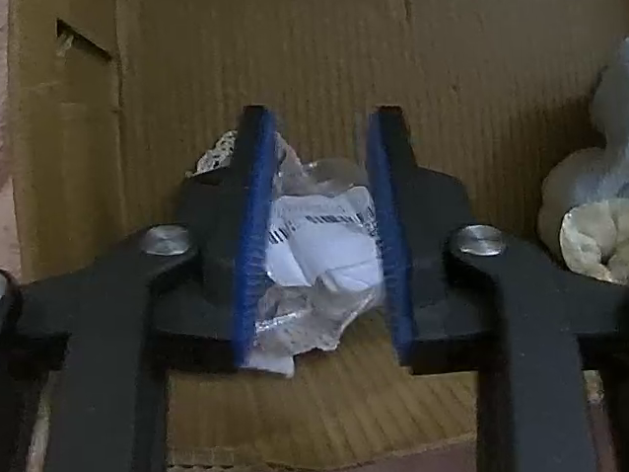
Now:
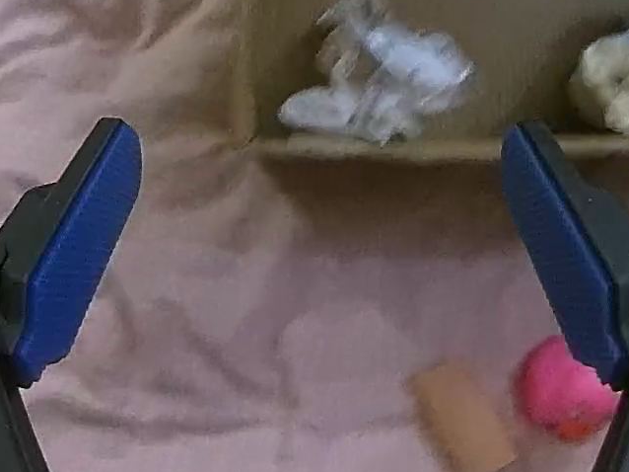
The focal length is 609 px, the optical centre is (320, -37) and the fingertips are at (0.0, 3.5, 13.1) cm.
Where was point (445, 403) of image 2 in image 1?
out of view
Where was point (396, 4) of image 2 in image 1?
[302, 130]
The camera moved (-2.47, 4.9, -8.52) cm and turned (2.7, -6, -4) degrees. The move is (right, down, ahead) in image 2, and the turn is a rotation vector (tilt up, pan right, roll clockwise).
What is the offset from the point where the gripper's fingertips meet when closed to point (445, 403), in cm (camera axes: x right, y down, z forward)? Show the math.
Match in image 1: out of view, so can't triangulate
Depth by eye ≈ 18.2 cm
Right of the camera ≈ 4.7 cm
Down from the camera ≈ 16.5 cm
From the fingertips = (right, down, depth) − fingertips = (4.7, 16.5, 18.2) − (0.0, 3.5, 13.1) = (4.7, 13.0, 5.1) cm
Between the fingers? no
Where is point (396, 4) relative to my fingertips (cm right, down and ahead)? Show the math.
Match in image 1: (302, 130)
Lens distortion: small
Without the rotation = (302, 130) rotated by (-2.7, 6, 4) degrees = (353, 162)
Shift in y = 162 − 4 = 158 px
Pixels from centre = 162 − (-37) = 199 px
Depth = (focal length × move down − pixels from centre × move ahead) / shift = (609 × 4.9 − 199 × (-8.52)) / 158 = (2984.1 − (-1695.48)) / 158 = 4679.58 / 158 = 29.6 cm
Right of the camera = (x − centre x) × depth / focal length = (396 − 320) × 29.6 / 609 = 3.7 cm
Down from the camera = (y − centre y) × depth / focal length = (4 − (-37)) × 29.6 / 609 = 2.0 cm
From the fingertips = (right, down, depth) − fingertips = (3.7, 2.0, 29.6) − (0.0, 3.5, 13.1) = (3.7, -1.5, 16.5) cm
Between the fingers? no
